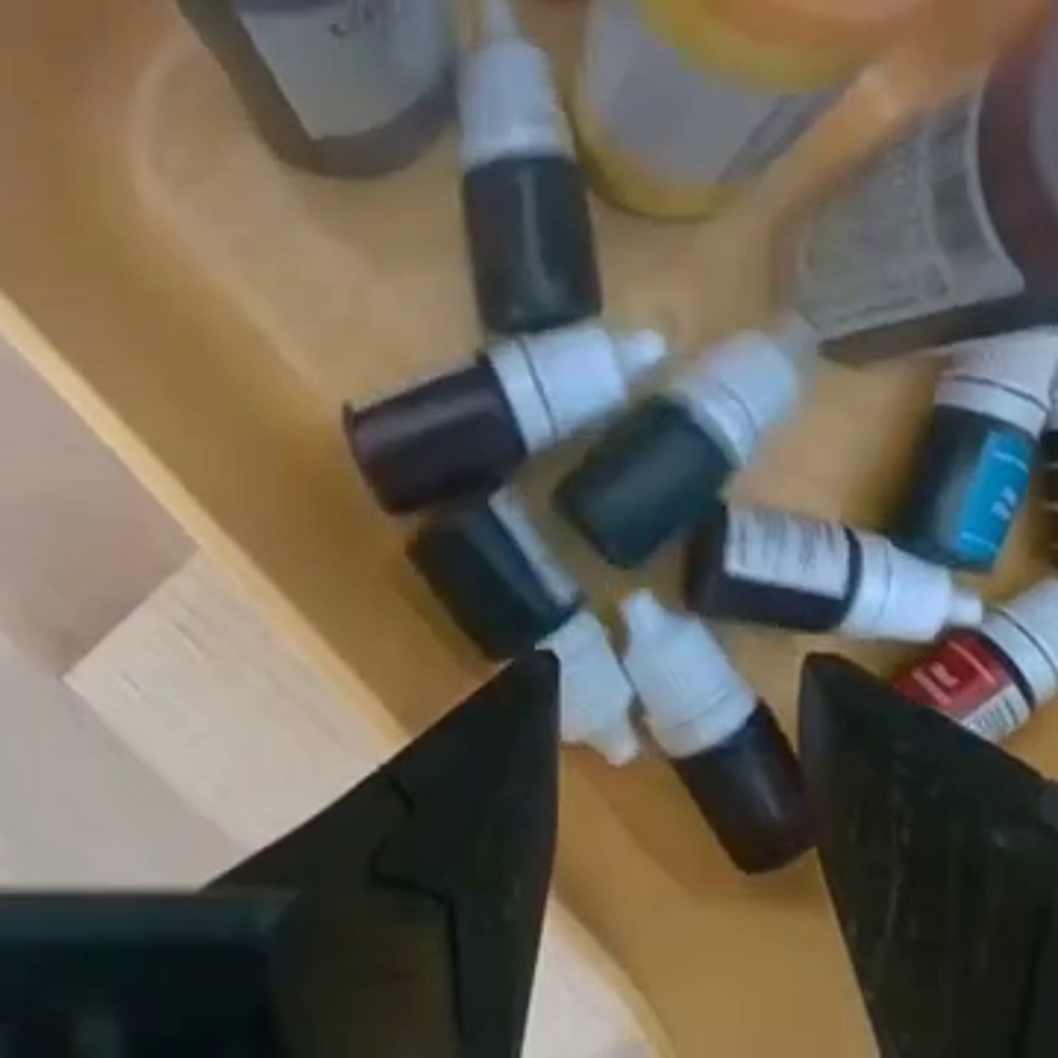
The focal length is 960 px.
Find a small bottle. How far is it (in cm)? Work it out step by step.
Location: (445, 439)
Edges: (363, 472), (662, 342)
Apparent size = sqrt((662 - 363)^2 + (472 - 342)^2) = 326 px
True size ≈ 5.0 cm
Distance from the camera = focal length * true size / apparent size = 960 * 5.0 / 326 = 14.7 cm
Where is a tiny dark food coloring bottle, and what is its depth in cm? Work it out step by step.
Location: (786, 571)
Edges: (685, 555), (976, 598)
Apparent size = sqrt((976 - 685)^2 + (598 - 555)^2) = 294 px
True size ≈ 4.8 cm
Distance from the camera = focal length * true size / apparent size = 960 * 4.8 / 294 = 15.7 cm
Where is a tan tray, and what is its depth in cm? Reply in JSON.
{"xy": [224, 292], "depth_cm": 15.2}
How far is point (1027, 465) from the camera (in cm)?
14.8
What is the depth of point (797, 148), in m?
0.16
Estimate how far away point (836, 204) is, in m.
0.13
